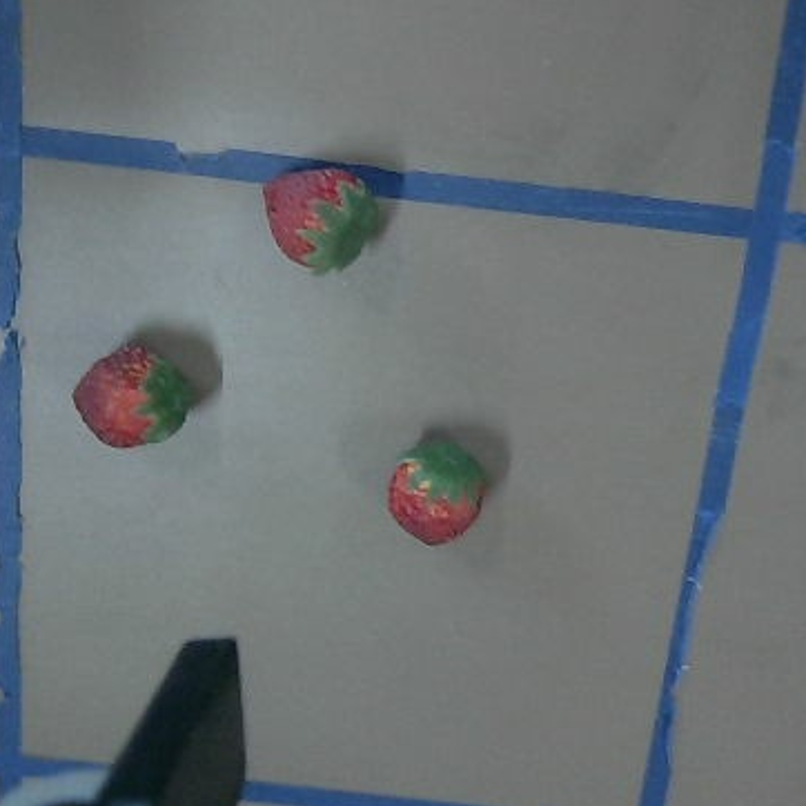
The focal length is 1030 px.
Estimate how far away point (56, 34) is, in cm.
31.8
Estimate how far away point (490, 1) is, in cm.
31.2
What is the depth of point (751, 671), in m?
0.370
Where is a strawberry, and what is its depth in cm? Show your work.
Location: (134, 395)
Endpoints: (96, 361), (170, 435)
Size in the image = sqrt((170 - 96)^2 + (435 - 361)^2) = 105 px
Actual size: about 3.3 cm
Distance from the camera = focal length * actual size / size in the image = 1030 * 3.3 / 105 = 32.4 cm
